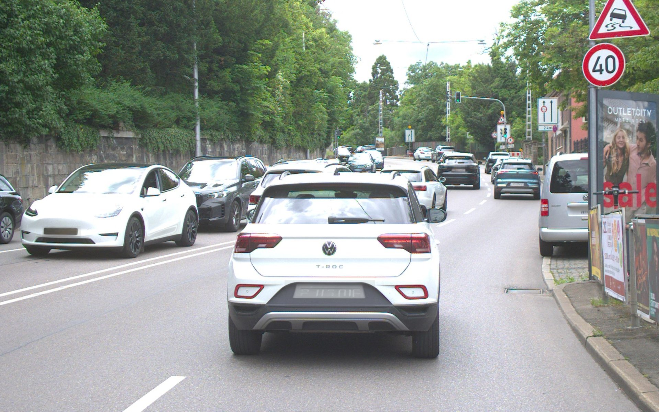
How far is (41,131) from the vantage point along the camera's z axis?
30737 millimetres

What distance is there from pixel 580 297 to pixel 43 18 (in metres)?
19.4

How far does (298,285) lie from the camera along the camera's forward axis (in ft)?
29.0

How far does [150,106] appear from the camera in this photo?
127 feet

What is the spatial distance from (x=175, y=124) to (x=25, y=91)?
1138 centimetres

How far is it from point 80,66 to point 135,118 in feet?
17.0

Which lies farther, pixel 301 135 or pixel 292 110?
pixel 301 135

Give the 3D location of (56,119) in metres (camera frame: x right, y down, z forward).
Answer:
(-7.11, -2.14, 30.82)

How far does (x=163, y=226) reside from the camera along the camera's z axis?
21.0 metres

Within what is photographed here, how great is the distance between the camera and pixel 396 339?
8.76 meters

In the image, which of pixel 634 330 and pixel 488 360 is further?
pixel 634 330

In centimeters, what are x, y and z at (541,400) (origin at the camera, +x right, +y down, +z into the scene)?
(150, 138, 824)

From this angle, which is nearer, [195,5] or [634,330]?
[634,330]

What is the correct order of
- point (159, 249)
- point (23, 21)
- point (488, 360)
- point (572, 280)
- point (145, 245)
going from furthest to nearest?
point (23, 21) → point (159, 249) → point (145, 245) → point (572, 280) → point (488, 360)

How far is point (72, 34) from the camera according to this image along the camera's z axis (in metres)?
31.6

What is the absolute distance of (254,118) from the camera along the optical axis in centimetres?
5134

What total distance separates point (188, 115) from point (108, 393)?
35.0 metres

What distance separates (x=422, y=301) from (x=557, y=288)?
801 cm

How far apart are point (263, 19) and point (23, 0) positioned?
66.8 ft

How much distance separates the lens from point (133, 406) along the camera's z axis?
798 cm

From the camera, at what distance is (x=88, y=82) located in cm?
3372

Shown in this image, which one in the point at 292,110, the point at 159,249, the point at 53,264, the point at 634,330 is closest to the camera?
the point at 634,330

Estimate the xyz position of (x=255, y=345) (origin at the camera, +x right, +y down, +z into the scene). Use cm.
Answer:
(-57, 113, 927)
